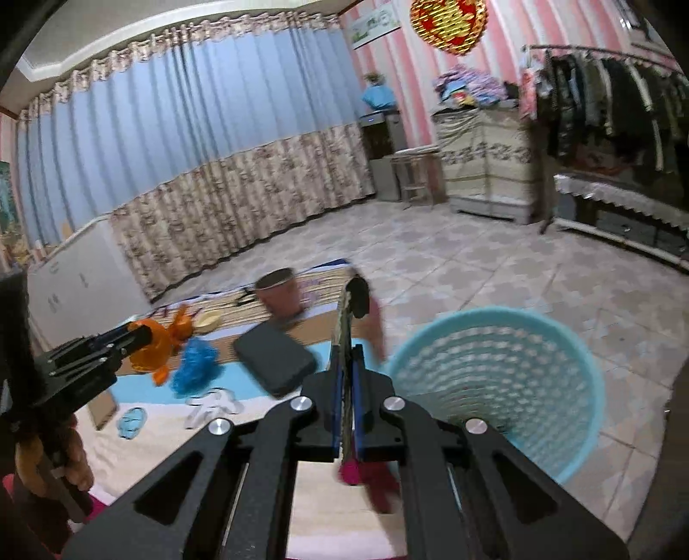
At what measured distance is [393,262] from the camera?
5.160 feet

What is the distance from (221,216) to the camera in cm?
225.7

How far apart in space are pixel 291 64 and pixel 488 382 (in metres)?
3.13

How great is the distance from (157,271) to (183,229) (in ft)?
1.54

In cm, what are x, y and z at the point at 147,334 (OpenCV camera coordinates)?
(-17.6, 4.6, 18.5)

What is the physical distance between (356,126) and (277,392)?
3.10 m

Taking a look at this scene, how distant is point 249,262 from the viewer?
2.19 meters

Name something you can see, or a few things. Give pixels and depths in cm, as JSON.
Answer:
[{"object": "tiled floor", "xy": [495, 259], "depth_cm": 132.3}, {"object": "turquoise basket", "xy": [509, 380], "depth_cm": 32.3}]

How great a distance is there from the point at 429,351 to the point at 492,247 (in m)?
1.42

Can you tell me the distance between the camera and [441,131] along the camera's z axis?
1767 millimetres

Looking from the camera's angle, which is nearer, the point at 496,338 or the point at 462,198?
the point at 496,338

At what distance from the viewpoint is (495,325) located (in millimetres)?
304

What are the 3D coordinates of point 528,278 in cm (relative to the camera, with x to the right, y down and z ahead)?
(91.3, -2.1, 109.5)

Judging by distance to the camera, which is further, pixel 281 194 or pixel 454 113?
pixel 281 194

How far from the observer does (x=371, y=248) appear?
5.982ft

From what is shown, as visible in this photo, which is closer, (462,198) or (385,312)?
(385,312)

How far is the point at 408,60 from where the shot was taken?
194.7cm

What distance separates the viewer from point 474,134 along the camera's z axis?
153.7 centimetres
